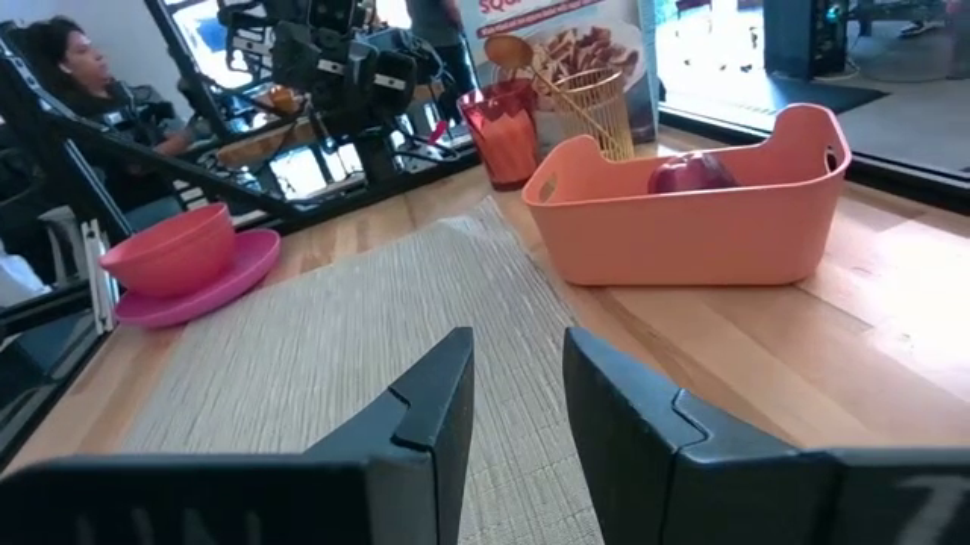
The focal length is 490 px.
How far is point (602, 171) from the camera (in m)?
0.439
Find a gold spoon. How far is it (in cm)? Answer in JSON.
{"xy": [510, 52], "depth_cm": 57.0}
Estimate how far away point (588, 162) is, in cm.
43.5
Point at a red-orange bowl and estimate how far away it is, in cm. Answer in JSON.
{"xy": [173, 258], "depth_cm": 51.7}
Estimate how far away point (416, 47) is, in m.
0.556
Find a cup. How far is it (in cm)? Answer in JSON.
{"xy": [496, 106], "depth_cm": 55.6}
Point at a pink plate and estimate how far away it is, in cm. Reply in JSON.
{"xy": [143, 311], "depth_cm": 52.3}
